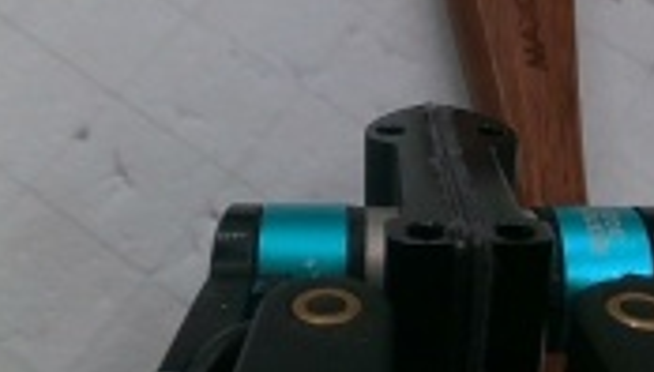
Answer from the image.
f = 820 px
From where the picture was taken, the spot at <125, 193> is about 0.127 meters away.
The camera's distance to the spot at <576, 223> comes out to 0.080 meters.
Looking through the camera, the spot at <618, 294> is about 0.071 meters away.
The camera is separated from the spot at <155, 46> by 0.137 meters.
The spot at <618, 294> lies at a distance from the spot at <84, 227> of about 0.082 meters.
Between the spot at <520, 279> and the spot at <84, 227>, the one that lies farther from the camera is the spot at <84, 227>.
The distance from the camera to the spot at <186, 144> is 0.130 meters.
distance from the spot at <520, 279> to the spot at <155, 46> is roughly 0.085 meters
